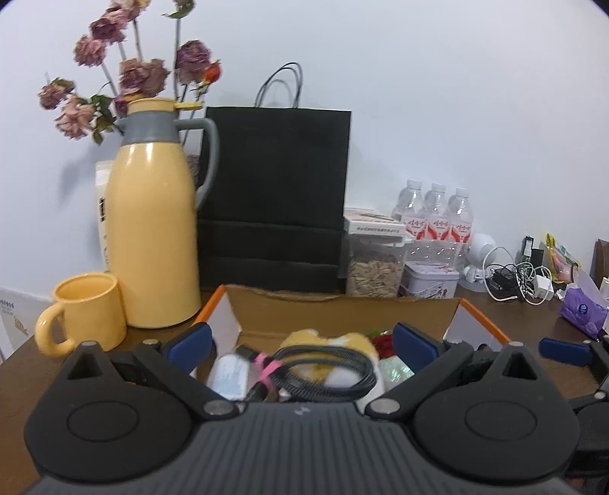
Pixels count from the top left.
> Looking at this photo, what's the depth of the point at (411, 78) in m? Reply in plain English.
The point at (411, 78) sits about 0.509 metres away.
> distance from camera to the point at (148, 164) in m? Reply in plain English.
Looks like 0.308 metres.
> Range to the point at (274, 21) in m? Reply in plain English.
Somewhere near 0.461 metres.
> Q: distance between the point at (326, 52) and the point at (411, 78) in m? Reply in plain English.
About 0.194 metres.
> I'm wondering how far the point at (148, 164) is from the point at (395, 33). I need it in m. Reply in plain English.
Estimated: 0.584 metres.
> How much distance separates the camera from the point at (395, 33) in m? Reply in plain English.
It's 0.475 metres away.
